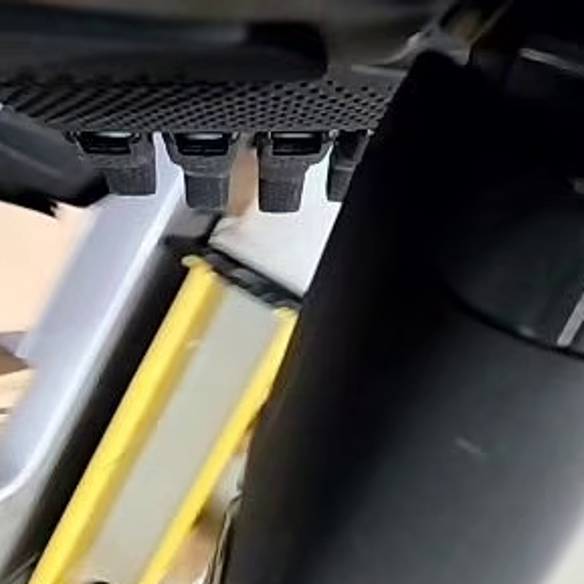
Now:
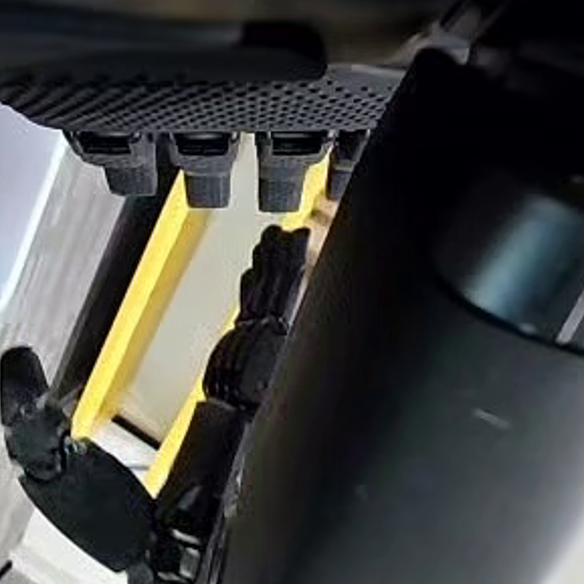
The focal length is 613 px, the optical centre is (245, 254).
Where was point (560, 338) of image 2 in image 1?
on the gripper
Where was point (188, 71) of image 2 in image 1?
on the gripper
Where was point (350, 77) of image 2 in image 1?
on the gripper
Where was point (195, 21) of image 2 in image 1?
on the gripper
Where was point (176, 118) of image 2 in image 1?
on the gripper
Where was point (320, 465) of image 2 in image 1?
on the gripper
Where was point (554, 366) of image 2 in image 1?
on the gripper
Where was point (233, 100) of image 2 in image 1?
on the gripper
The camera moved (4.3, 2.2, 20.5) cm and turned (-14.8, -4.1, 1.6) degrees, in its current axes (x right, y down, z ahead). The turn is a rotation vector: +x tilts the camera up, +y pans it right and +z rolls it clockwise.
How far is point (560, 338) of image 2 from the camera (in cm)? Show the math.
In image 1: it moves with the camera, so can't triangulate
Depth by eye: about 5.2 cm
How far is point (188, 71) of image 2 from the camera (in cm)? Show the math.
In image 1: it moves with the camera, so can't triangulate
Depth by eye: about 6.3 cm
